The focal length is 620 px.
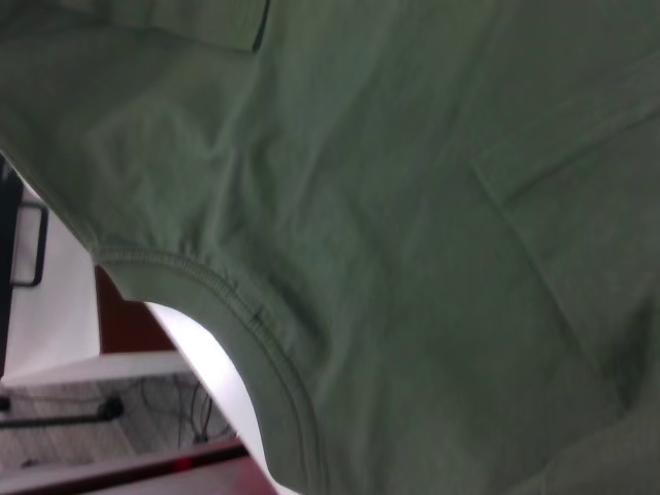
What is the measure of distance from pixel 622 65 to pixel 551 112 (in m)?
0.026

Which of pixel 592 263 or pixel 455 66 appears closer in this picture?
pixel 592 263

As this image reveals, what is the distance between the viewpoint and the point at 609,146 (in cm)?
21.0

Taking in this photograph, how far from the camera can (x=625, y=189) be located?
206 mm

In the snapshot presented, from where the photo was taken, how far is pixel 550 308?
0.701 ft

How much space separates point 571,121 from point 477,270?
2.40 inches

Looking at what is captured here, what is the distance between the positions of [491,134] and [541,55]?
0.032 m

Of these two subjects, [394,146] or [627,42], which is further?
[394,146]

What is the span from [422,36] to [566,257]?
105 mm

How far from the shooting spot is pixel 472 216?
23.3 cm

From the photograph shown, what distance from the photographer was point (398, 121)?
9.98 inches

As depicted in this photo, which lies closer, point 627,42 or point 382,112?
point 627,42

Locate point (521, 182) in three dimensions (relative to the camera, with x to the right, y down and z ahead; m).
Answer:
(0.066, -0.024, 0.225)

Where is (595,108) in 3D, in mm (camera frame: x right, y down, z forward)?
(88, -47, 214)

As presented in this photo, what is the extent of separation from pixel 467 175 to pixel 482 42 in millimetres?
51

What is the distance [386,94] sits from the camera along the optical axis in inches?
10.10

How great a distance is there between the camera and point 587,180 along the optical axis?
0.213m

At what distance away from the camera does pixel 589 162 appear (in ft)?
0.700

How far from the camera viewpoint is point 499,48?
235mm

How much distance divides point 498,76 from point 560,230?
6.3 cm

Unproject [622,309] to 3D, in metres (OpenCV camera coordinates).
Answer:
(0.091, 0.020, 0.201)
